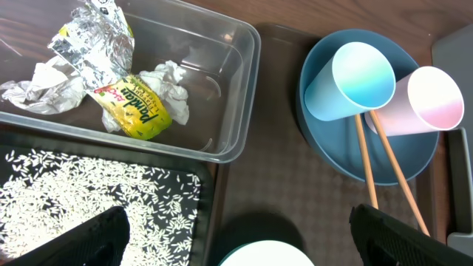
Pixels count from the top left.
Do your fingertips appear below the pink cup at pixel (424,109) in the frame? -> Yes.
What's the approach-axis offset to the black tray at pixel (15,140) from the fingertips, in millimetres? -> 138 millimetres in the pointing direction.
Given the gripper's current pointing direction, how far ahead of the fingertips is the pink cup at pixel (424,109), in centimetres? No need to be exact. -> 21 centimetres from the fingertips.
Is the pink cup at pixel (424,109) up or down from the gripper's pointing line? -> For pointing at the pink cup at pixel (424,109), the required vertical shift in gripper coordinates is down.
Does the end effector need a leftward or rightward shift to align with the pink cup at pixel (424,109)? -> I'd say right.
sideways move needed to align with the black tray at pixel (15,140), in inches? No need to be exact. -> Roughly 9 inches left for the black tray at pixel (15,140).
